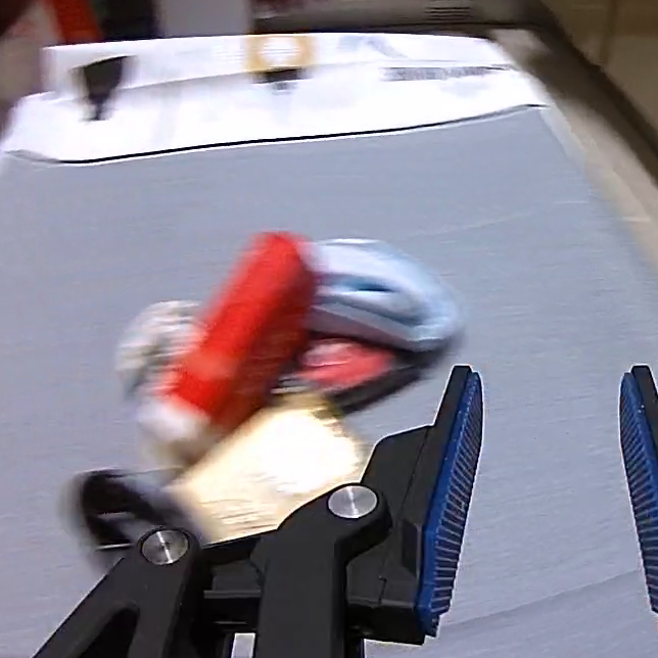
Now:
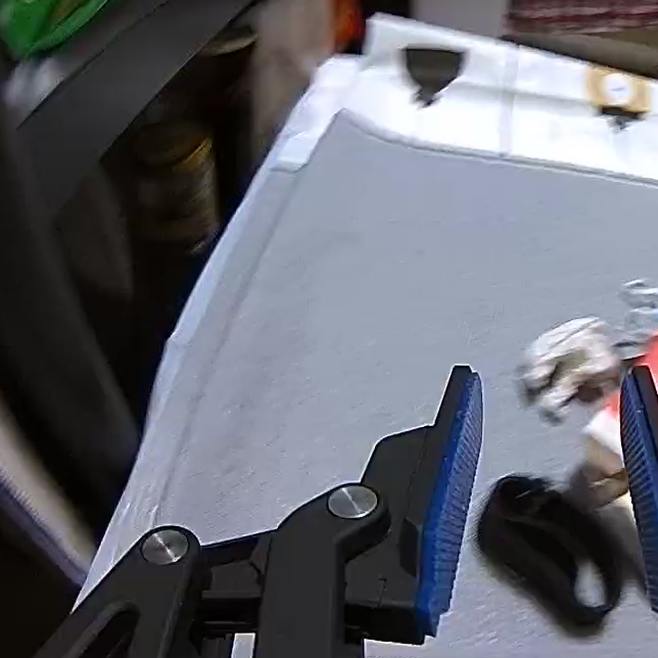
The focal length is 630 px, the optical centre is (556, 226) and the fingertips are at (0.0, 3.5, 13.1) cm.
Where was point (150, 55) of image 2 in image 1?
out of view
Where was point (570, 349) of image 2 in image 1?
[151, 334]
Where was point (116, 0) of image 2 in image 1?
out of view
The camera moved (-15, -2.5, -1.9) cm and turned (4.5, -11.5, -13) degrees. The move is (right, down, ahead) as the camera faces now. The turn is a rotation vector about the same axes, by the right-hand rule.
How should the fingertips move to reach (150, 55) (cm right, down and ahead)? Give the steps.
Same point in image 1: out of view, so can't triangulate
Estimated depth ≈ 22.3 cm
Right of the camera ≈ -17.5 cm
Down from the camera ≈ -7.3 cm
Offset = (right, down, depth) - fingertips = (-17.5, -7.3, 22.3) - (0.0, 3.5, 13.1) = (-17.5, -10.8, 9.2) cm
Would closing now pinch that exact spot? no
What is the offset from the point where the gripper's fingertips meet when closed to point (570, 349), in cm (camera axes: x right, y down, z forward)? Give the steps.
Same point in image 1: (151, 334)
Lens distortion: too large to triangulate
Estimated depth ≈ 29.8 cm
Right of the camera = (x - centre x) * depth / focal length = (570 - 556) * 29.8 / 630 = 0.7 cm
Down from the camera = (y - centre y) * depth / focal length = (349 - 226) * 29.8 / 630 = 5.8 cm
Offset = (right, down, depth) - fingertips = (0.7, 5.8, 29.8) - (0.0, 3.5, 13.1) = (0.7, 2.3, 16.7) cm
Would closing now pinch that exact spot? no
